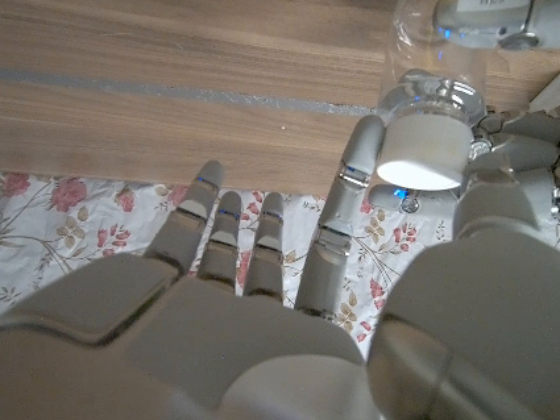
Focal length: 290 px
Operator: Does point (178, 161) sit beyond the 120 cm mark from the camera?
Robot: No
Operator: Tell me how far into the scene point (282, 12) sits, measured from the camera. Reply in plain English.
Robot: From the viewpoint of this photo, point (282, 12) is 25.8 cm away.
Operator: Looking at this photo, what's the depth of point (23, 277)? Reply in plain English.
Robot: The camera sees point (23, 277) at a depth of 50.3 cm.
